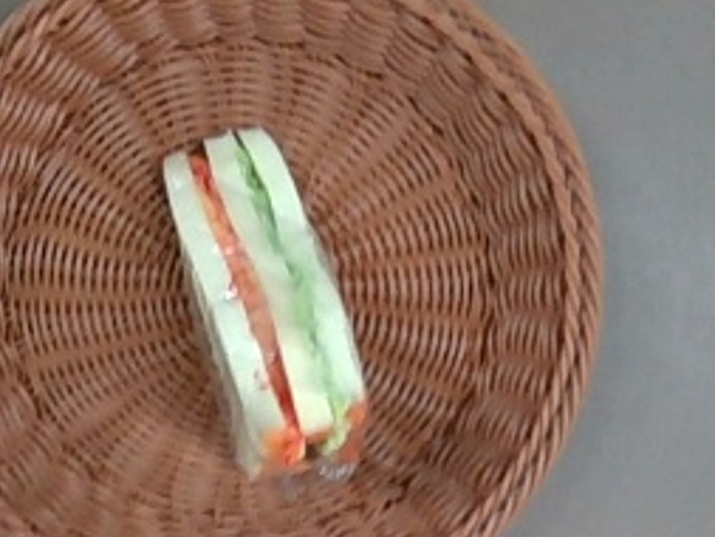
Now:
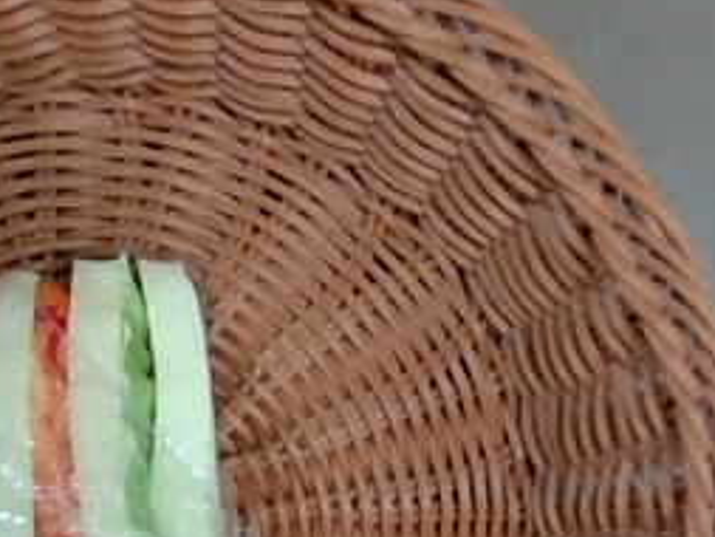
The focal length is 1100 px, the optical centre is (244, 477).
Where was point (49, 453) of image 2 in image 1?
[223, 233]
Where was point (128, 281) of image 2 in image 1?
[235, 143]
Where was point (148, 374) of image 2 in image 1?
[260, 186]
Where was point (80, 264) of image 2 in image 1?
[207, 141]
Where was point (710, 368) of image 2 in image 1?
[548, 113]
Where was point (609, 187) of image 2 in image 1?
[475, 31]
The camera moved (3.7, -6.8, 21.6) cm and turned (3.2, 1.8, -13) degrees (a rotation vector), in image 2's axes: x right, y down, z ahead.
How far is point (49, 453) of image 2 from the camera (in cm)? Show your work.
In image 1: (223, 233)
Lens distortion: small
Corrected for the turn = (223, 233) rotated by (-3.2, -1.8, 13) degrees = (237, 294)
Disparity in x = 237 - 49 = 188 px
Pixels from centre = 237 - 244 = -7 px
Depth = (focal length × move right - pixels from centre × move ahead) / disparity = (1100 × 3.7 - (-7) × 21.6) / 188 = (4070 - (-151.2)) / 188 = 4221.2 / 188 = 22.5 cm
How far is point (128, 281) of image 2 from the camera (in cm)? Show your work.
In image 1: (235, 143)
Lens distortion: small
Corrected for the turn = (235, 143) rotated by (-3.2, -1.8, 13) degrees = (268, 211)
Disparity in x = 268 - 128 = 140 px
Pixels from centre = 268 - 244 = 24 px
Depth = (focal length × move right - pixels from centre × move ahead) / disparity = (1100 × 3.7 - 24 × 21.6) / 140 = (4070 - 518.4) / 140 = 3551.6 / 140 = 25.4 cm
